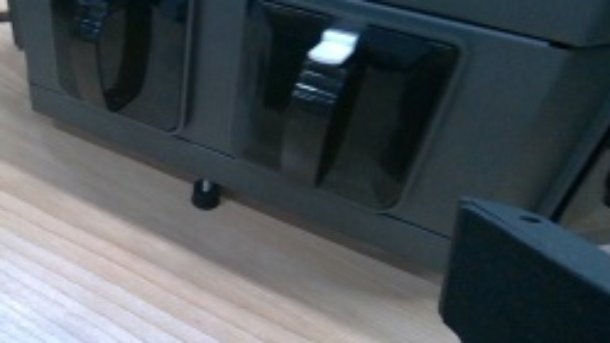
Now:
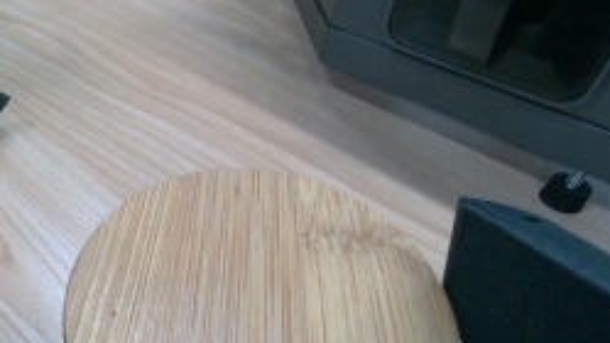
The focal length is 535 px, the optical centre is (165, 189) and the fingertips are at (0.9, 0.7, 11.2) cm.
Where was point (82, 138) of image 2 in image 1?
out of view
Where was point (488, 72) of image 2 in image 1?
[121, 114]
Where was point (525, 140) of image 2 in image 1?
[167, 159]
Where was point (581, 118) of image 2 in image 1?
[188, 140]
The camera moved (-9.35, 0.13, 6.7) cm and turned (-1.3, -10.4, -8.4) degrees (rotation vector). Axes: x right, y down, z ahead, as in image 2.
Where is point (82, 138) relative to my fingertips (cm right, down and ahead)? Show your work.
In image 1: out of view, so can't triangulate
Estimated depth ≈ 26.4 cm
Right of the camera = (x - centre x) × depth / focal length = (82 - 165) × 26.4 / 535 = -4.1 cm
Down from the camera = (y - centre y) × depth / focal length = (138 - 189) × 26.4 / 535 = -2.5 cm
Offset = (right, down, depth) - fingertips = (-4.1, -2.5, 26.4) - (0.9, 0.7, 11.2) = (-5.0, -3.2, 15.2) cm
Is that point where the fingertips would close? no
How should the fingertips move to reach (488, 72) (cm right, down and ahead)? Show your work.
In image 1: (121, 114)
Lens distortion: small
Without the rotation = (121, 114) rotated by (1.3, 10.4, 8.4) degrees = (231, 103)
Parallax in x = 231 - 488 = -257 px
Pixels from centre = 231 - 165 = 66 px
Depth = (focal length × move right - pixels from centre × move ahead) / parallax = (535 × (-9.35) - 66 × 6.7) / (-257) = (-5002.25 - 442.2) / (-257) = -5444.45 / (-257) = 21.2 cm
Right of the camera ≈ 13.0 cm
Down from the camera ≈ -4.7 cm
Offset = (right, down, depth) - fingertips = (13.0, -4.7, 21.2) - (0.9, 0.7, 11.2) = (12.1, -5.4, 10.0) cm
Is that point where the fingertips would close? no
